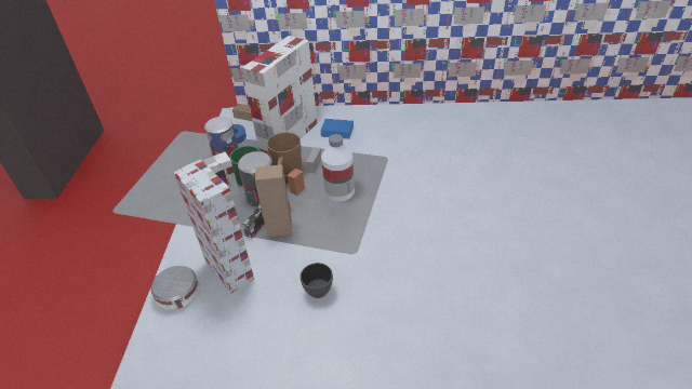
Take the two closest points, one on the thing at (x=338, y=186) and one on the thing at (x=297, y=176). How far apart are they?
48 mm
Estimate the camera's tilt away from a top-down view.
48 deg
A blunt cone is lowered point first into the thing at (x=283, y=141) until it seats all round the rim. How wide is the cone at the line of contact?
74 mm
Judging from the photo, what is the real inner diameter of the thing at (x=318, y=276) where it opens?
57 mm
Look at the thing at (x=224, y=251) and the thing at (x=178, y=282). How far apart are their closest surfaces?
35 mm
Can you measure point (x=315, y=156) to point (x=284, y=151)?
106 mm
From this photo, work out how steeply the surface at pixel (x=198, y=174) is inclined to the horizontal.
0 deg
